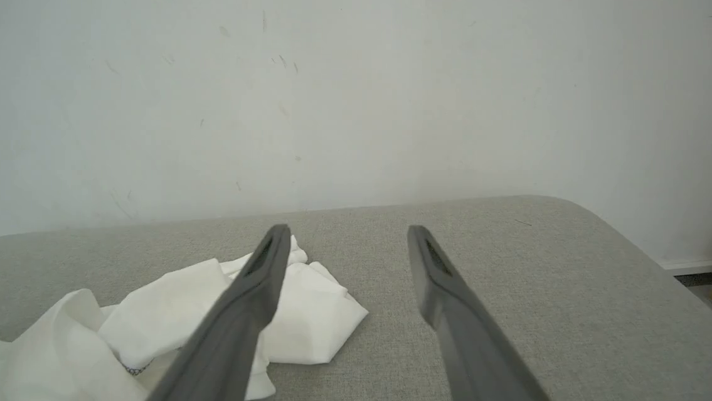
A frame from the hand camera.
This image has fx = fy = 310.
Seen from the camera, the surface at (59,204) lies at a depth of 61 centimetres.
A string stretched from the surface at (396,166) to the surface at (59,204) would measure 69 centimetres.
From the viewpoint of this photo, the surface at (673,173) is 58 centimetres away.
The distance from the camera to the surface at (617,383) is 22 centimetres.
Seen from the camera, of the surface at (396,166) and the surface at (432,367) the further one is the surface at (396,166).
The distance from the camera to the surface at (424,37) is 45 centimetres.
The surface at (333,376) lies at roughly 24 centimetres from the camera.
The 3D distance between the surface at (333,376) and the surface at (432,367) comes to 8 centimetres.
